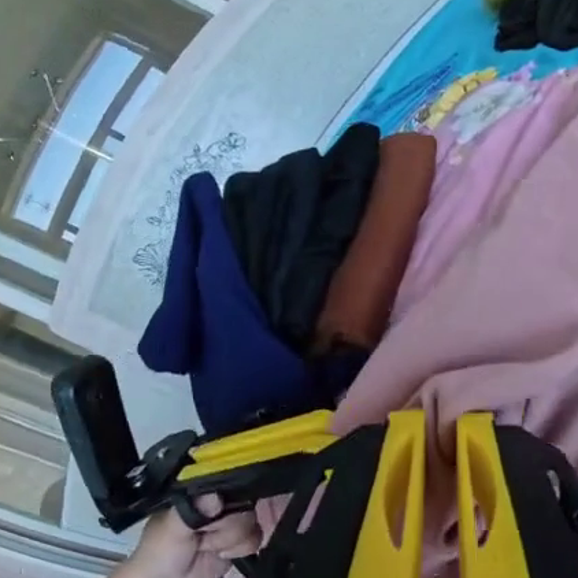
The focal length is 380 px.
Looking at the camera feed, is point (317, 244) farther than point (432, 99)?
No

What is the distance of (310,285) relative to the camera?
0.35m

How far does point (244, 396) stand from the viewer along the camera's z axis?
35.6cm

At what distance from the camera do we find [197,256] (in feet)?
1.24

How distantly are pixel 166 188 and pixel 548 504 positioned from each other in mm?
1049

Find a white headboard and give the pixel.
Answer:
(326, 58)

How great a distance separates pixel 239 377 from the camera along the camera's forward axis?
354mm

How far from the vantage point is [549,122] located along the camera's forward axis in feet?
0.90

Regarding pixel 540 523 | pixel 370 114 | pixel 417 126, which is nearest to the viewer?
pixel 540 523

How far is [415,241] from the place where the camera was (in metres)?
0.35

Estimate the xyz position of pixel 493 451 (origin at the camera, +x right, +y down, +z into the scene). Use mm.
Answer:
(50, 39, 80)

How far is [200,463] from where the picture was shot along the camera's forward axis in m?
0.20

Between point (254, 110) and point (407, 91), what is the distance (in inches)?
15.03

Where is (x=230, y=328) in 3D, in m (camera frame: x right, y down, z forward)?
(-0.052, 0.032, 0.352)

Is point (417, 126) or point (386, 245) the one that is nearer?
point (386, 245)

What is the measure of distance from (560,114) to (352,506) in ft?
1.15

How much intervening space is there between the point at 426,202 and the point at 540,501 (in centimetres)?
35.3

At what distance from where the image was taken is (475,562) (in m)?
0.05
